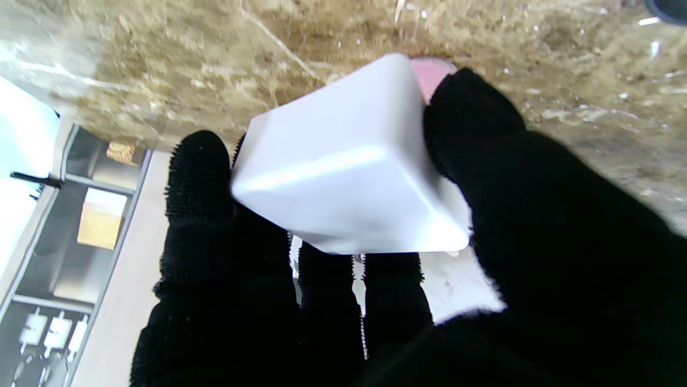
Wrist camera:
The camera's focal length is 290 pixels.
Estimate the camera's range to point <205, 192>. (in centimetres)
8.6 centimetres.
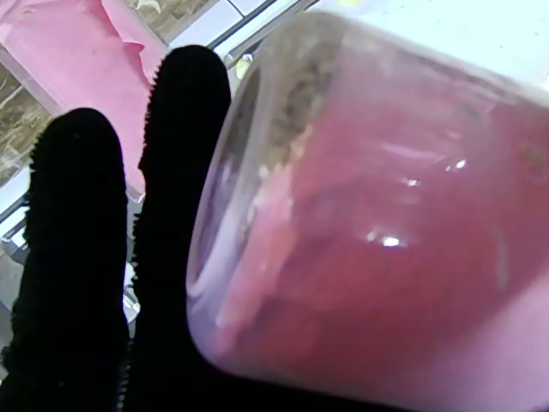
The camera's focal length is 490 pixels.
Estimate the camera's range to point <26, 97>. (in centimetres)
33.8 centimetres.
